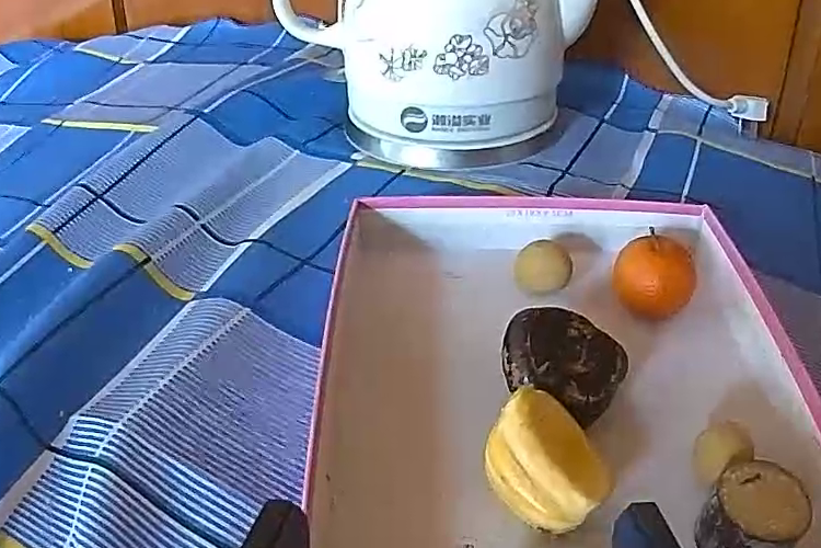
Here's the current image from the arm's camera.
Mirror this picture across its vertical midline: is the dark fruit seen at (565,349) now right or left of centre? left
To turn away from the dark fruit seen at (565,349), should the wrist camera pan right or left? left
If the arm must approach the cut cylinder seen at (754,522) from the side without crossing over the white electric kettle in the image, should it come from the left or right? right
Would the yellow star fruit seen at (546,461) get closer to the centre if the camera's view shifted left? no
